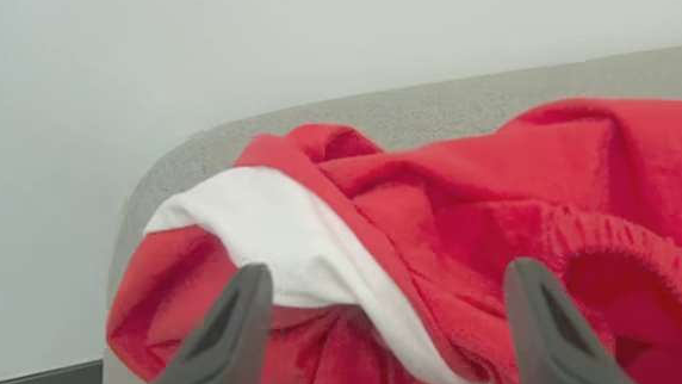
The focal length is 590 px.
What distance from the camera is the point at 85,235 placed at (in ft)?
1.72

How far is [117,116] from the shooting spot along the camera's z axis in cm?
45.4

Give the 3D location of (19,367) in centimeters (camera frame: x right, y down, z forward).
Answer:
(-33.8, 18.6, 61.5)

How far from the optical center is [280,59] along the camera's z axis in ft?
1.47

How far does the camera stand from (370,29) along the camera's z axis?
446 mm

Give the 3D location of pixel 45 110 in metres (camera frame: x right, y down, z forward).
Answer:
(-0.212, -0.058, 0.441)

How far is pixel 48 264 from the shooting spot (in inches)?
21.12

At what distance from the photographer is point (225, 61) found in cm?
44.3

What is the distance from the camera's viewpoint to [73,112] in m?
0.45

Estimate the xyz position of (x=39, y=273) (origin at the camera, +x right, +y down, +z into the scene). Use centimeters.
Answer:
(-27.4, 7.5, 54.3)

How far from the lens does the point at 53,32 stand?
0.41 metres

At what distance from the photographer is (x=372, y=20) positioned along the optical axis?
443mm
